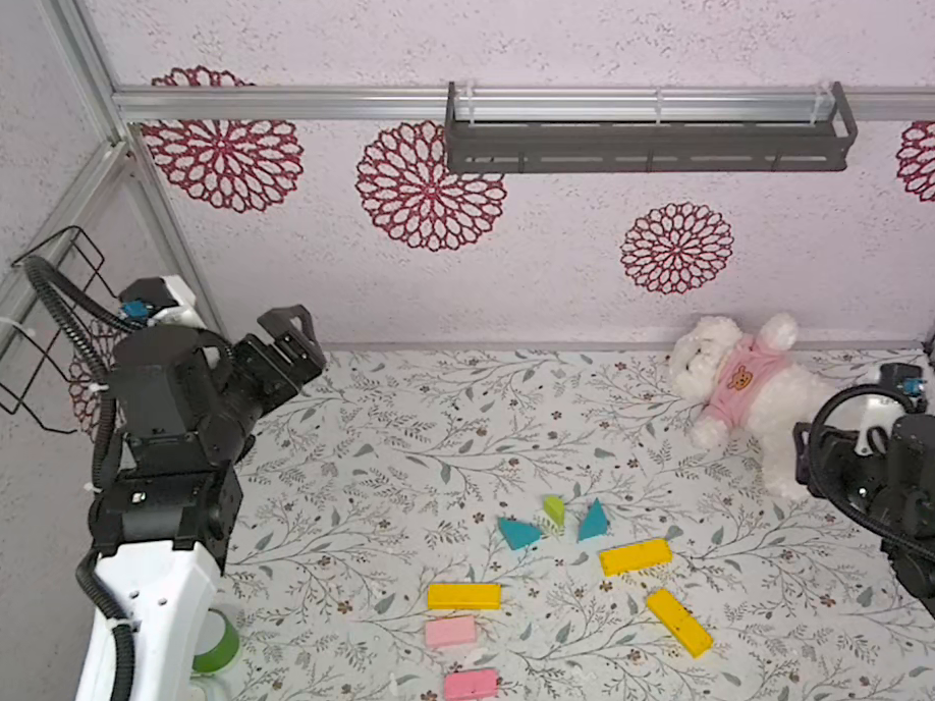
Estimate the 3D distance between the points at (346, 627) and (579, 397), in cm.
47.9
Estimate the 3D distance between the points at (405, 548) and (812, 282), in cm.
74.1
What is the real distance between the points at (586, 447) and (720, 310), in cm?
33.4
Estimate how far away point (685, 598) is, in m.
0.96
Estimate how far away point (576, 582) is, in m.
0.97
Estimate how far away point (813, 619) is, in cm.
94.4
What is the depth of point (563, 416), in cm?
115.6
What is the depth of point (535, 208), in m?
1.09
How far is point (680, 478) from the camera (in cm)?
108.3
